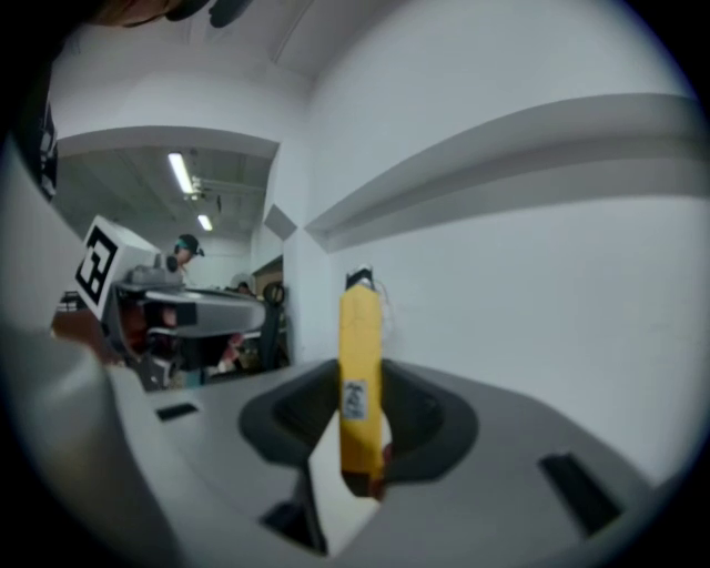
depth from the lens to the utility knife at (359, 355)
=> 0.108 metres
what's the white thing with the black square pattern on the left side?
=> a fiducial marker cube
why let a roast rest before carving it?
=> Resting helps the meat hold on to its juices, so less runs out when you cut it.
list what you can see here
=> gripper fingers, yellow tool-like object, marker cube, person in a cap, ceiling lights, white walls
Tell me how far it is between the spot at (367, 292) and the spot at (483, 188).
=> 0.457 metres
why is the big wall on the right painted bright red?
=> It isn't red, the wall on the right is white.
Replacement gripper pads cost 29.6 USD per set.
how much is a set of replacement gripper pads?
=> A set costs 29.6 USD.
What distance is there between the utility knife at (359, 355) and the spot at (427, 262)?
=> 0.449 metres
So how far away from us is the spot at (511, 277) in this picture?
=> 0.307 metres
